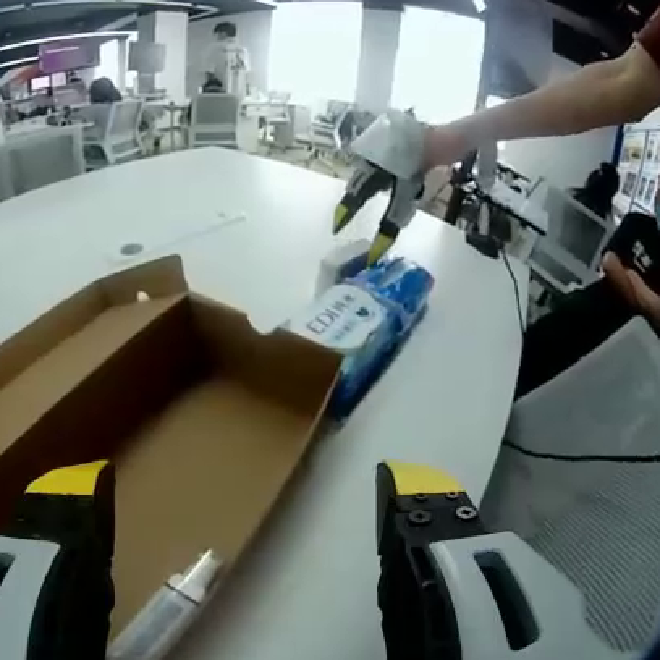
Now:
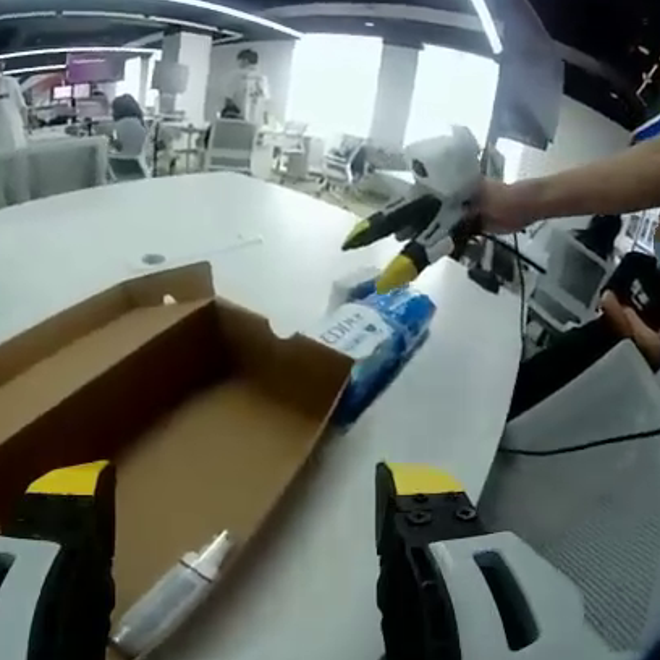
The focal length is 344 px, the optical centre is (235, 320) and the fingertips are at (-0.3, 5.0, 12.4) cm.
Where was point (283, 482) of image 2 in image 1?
[276, 488]
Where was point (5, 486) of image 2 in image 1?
out of view
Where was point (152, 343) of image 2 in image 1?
[129, 346]
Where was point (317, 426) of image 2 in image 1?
[309, 424]
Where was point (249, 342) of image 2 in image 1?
[228, 339]
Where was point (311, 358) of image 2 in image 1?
[295, 354]
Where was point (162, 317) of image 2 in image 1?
[137, 317]
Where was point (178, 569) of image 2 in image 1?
[164, 592]
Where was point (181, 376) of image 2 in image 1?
[161, 379]
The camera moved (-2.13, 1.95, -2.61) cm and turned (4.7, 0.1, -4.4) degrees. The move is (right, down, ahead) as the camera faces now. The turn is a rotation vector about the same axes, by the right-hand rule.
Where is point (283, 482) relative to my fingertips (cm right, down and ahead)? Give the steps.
In image 1: (276, 488)
Lens distortion: significant, but it mostly cancels in the depth
With the camera's turn undone = (276, 488) rotated by (-4.7, -0.1, 4.4) degrees = (263, 527)
Parallax in y = 527 - 482 = 45 px
Pixels from centre = 527 - 320 = 207 px
Depth = (focal length * move down - pixels from centre * move ahead) / parallax = (344 * 1.95 - 207 * (-2.61)) / 45 = (670.8 - (-540.27)) / 45 = 1211.07 / 45 = 26.9 cm
Right of the camera ~ 4.1 cm
Down from the camera ~ 13.9 cm
Offset = (right, down, depth) - fingertips = (4.1, 13.9, 26.9) - (-0.3, 5.0, 12.4) = (4.4, 8.9, 14.5) cm
Would closing now pinch that exact spot? no
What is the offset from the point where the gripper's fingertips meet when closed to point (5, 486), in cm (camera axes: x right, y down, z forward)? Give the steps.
In image 1: out of view, so can't triangulate
Depth ~ 17.7 cm
Right of the camera ~ -15.9 cm
Down from the camera ~ 11.5 cm
Offset = (right, down, depth) - fingertips = (-15.9, 11.5, 17.7) - (-0.3, 5.0, 12.4) = (-15.6, 6.5, 5.3) cm
Would closing now pinch that exact spot? no
